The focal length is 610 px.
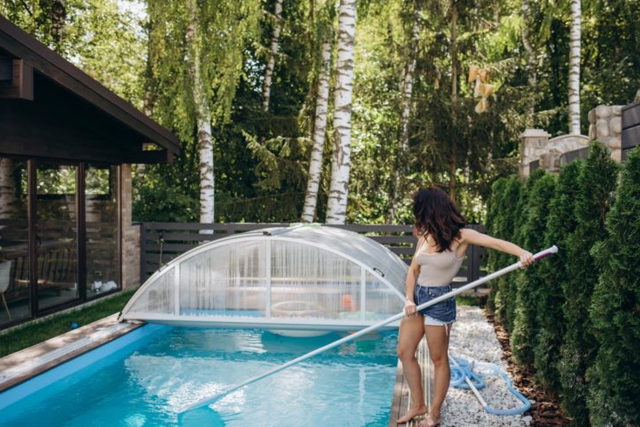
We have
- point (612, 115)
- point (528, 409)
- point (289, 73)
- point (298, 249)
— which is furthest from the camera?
point (289, 73)

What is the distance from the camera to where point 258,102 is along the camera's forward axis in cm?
1459

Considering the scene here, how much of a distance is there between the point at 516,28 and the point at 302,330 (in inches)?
366

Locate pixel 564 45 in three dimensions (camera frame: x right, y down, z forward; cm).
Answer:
(705, -484, 1747)

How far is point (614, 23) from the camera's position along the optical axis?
17069 mm

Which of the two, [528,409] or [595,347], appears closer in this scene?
[595,347]

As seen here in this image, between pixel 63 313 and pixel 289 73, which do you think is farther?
pixel 289 73

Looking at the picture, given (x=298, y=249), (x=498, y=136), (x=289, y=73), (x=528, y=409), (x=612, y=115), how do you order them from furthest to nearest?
(x=289, y=73) > (x=498, y=136) > (x=298, y=249) > (x=612, y=115) > (x=528, y=409)

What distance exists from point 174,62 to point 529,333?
7.50 m

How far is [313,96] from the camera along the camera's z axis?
45.3 feet

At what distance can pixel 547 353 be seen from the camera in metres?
4.46

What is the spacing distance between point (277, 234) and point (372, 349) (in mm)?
1683

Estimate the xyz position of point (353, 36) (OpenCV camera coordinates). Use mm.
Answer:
(511, -2723, 9374)

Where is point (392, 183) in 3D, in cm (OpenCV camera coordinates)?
(150, -61, 1259)

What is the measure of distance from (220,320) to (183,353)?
1.70 feet

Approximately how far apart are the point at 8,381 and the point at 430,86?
10.5 metres

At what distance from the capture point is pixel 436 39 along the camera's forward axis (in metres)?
12.4

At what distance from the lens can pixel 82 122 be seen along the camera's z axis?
27.7 ft

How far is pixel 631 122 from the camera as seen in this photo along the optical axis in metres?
4.55

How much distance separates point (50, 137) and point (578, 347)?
21.4 feet

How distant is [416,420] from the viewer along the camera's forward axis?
4.05 meters

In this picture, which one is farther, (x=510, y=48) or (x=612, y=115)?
(x=510, y=48)

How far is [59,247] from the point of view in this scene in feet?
26.2
